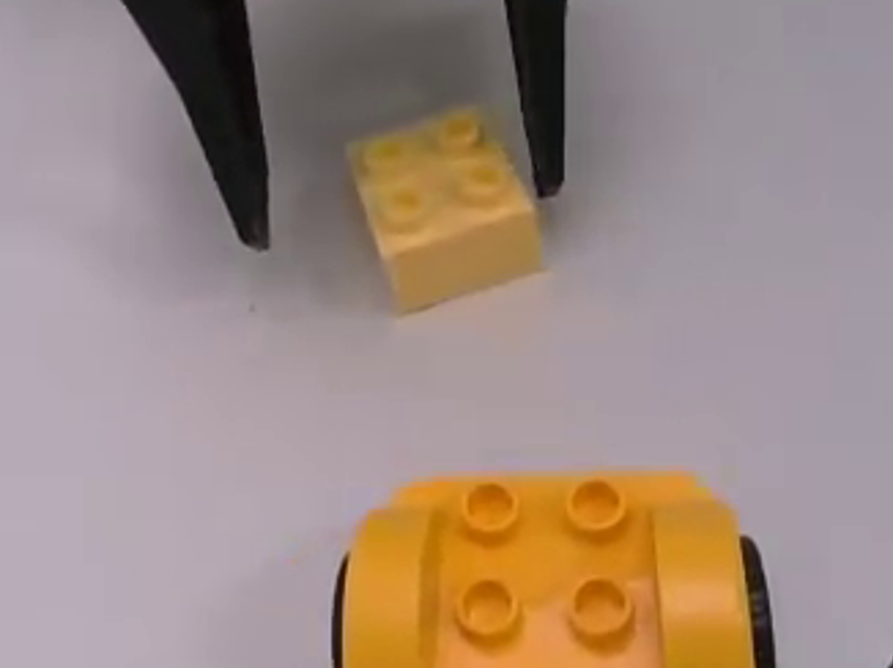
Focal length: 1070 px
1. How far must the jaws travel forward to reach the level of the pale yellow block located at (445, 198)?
13 cm
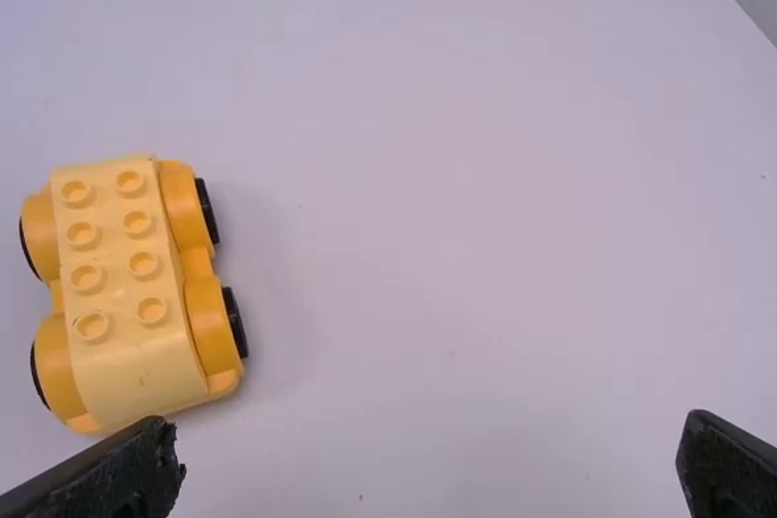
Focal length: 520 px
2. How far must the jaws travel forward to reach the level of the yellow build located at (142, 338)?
5 cm
